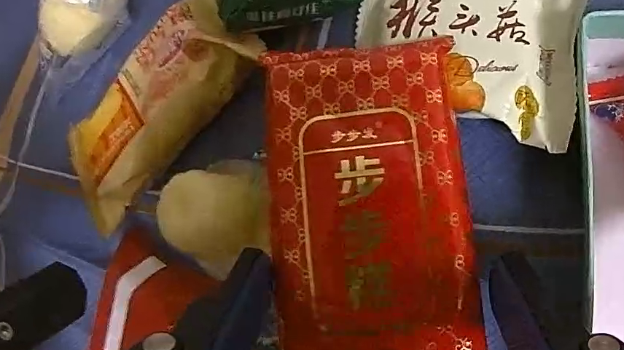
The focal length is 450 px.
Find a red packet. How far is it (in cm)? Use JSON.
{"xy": [377, 297], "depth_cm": 10.8}
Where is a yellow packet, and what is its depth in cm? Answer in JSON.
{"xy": [187, 68], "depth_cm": 15.2}
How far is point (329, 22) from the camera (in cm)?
17.8
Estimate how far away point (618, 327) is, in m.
0.114
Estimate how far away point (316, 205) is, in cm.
11.7
